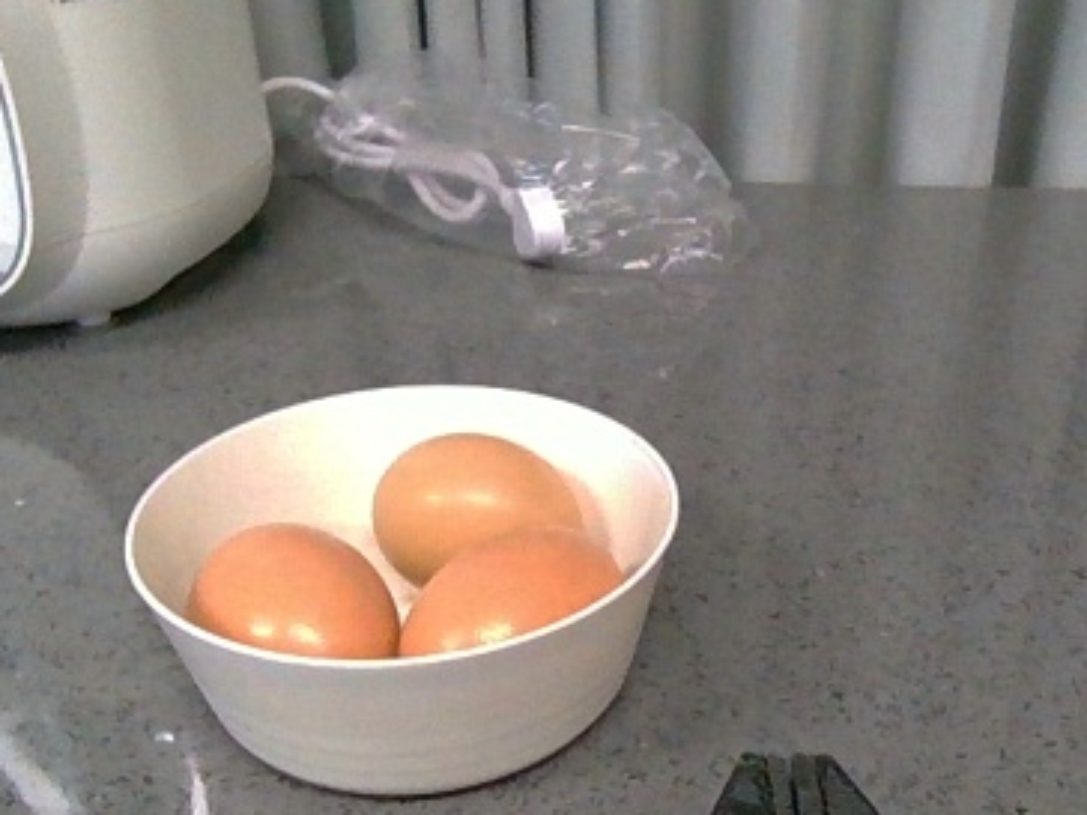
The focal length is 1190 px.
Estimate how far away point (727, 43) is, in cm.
66.5
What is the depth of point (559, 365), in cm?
44.6
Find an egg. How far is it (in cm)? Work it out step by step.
Location: (285, 589)
Endpoints: (200, 570), (396, 609)
Size in the image = sqrt((396 - 200)^2 + (609 - 570)^2) = 200 px
Real size ≈ 4.3 cm
Distance from the camera = focal length * real size / size in the image = 1190 * 4.3 / 200 = 25.6 cm
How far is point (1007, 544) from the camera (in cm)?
34.1
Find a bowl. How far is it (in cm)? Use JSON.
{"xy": [464, 717], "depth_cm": 22.7}
